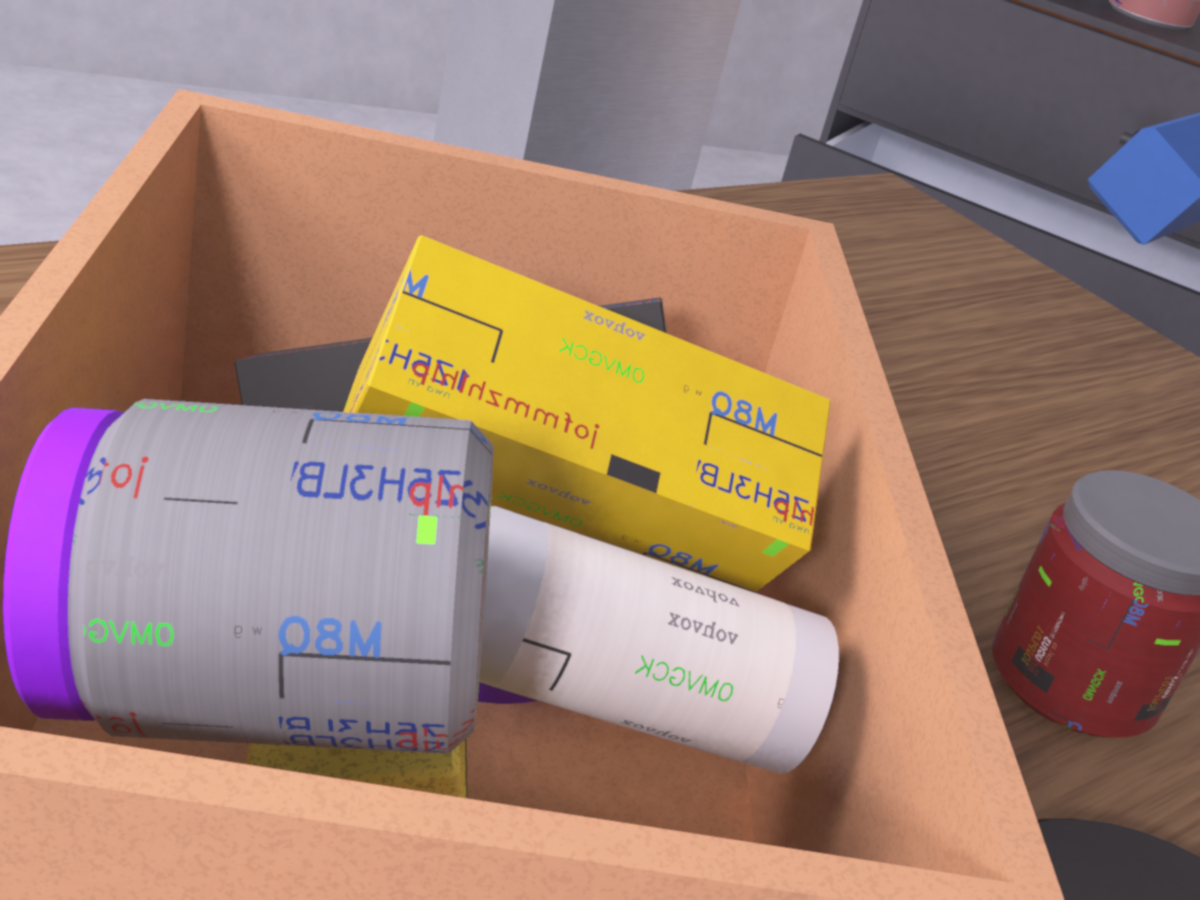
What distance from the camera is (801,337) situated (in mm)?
625

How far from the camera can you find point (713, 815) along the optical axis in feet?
1.83

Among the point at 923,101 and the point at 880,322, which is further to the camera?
the point at 923,101

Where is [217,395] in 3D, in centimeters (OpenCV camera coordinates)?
(-18.7, -2.7, 69.3)

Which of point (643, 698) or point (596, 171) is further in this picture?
point (596, 171)

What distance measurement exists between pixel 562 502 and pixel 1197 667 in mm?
414

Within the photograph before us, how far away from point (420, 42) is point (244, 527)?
9.247 ft

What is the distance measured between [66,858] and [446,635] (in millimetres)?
95

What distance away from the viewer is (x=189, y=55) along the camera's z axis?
113.82 inches

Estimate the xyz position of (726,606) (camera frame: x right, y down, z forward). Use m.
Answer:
(0.039, 0.049, 0.442)

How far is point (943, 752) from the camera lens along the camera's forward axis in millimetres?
382

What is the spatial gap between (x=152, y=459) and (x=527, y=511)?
0.563 ft

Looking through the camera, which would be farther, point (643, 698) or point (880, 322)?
point (880, 322)

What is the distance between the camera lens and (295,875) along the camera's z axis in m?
0.31

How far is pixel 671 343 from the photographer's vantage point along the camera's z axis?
48.8 cm

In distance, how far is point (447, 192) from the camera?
0.64 meters

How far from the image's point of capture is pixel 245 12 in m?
2.87
